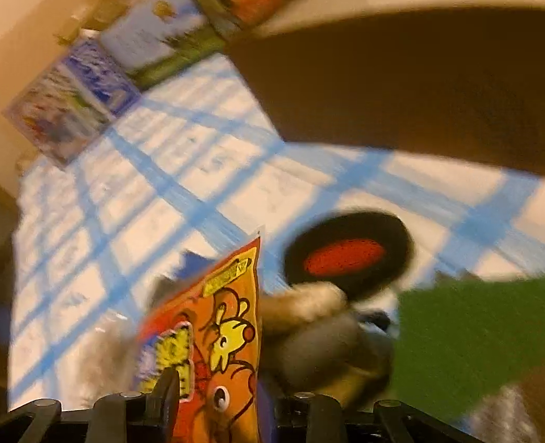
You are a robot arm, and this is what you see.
(1) Depth reading at the point at (149, 226)? No need to be exact.
Solution: around 422 mm
(2) does the point at (188, 151) sit closer to the lens than the point at (259, 154) does
Reply YES or NO.
Solution: NO
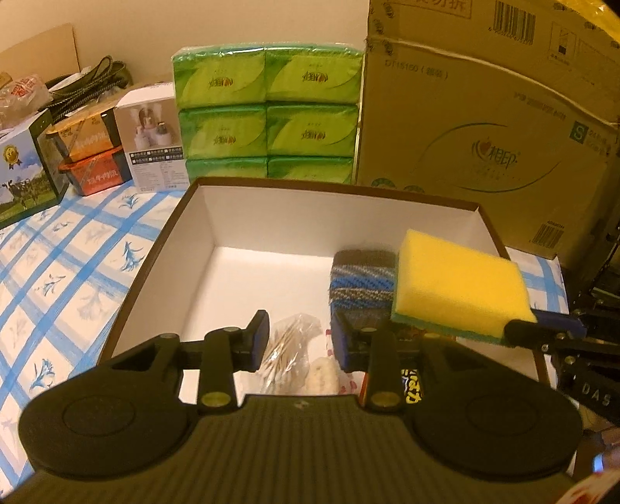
(3) Depth reading at the point at (445, 452)? No need to be exact.
Solution: around 40 mm
(4) does the point at (383, 184) sit closer to the lens than the point at (454, 252) does
Reply YES or NO.
Solution: NO
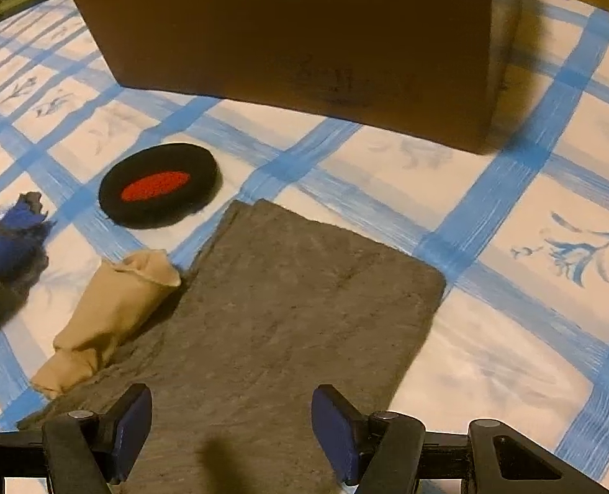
(5) Depth reading at the point at (211, 172)? No need to be exact.
Solution: around 297 mm
(6) does the point at (458, 325) sit closer to the lens than the point at (212, 481) does
Reply YES or NO.
Solution: NO
